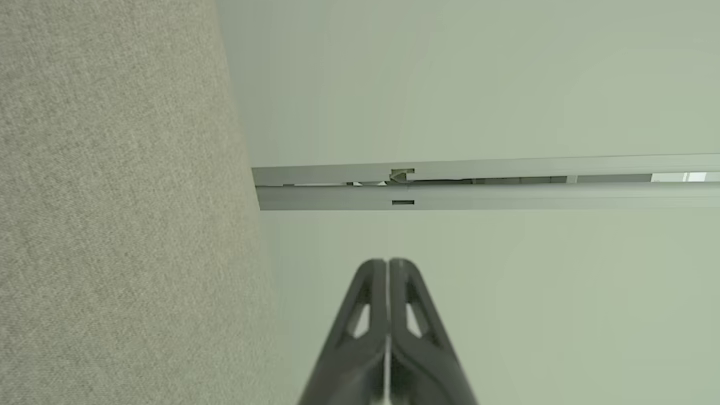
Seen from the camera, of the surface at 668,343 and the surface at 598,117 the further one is the surface at 668,343.
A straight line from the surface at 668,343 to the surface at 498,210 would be 14.3 inches long.
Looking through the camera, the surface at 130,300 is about 9.6 inches away.
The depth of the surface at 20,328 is 7.1 inches.
